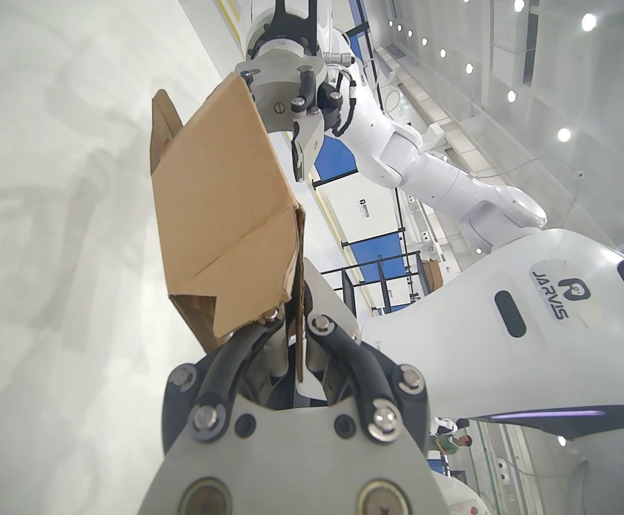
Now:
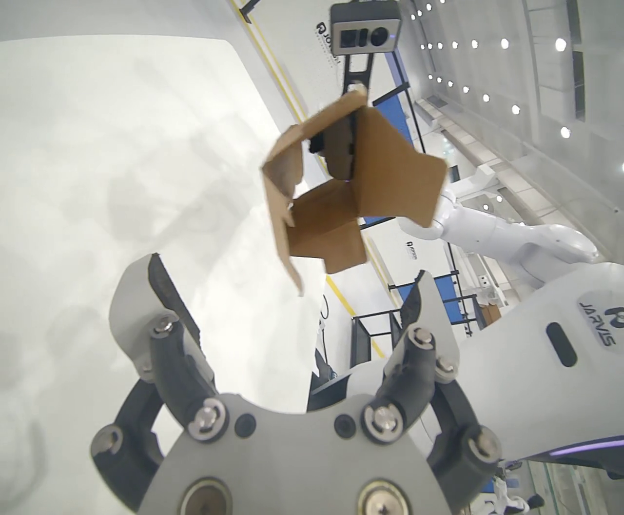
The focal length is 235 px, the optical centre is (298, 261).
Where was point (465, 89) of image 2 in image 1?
[423, 41]
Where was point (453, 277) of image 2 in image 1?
[400, 233]
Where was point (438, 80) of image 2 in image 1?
[399, 28]
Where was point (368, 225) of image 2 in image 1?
[324, 182]
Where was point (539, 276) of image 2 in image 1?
[488, 237]
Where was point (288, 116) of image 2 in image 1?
[233, 50]
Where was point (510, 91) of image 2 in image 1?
[466, 48]
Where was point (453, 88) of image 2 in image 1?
[412, 39]
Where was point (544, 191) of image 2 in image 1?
[486, 154]
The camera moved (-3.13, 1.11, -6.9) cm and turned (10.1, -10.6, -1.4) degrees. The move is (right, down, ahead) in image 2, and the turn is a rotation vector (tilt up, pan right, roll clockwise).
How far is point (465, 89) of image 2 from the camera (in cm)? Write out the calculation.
Match in image 1: (423, 41)
Lens distortion: too large to triangulate
Depth by eye ~ 507.7 cm
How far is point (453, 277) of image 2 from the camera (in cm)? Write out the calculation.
Match in image 1: (400, 233)
Lens distortion: small
Corrected for the turn = (400, 233) rotated by (-10.1, 10.6, 1.4) degrees = (456, 277)
Disparity in x = 456 - 453 = 3 px, too small to triangulate
Depth by eye ~ 348.9 cm
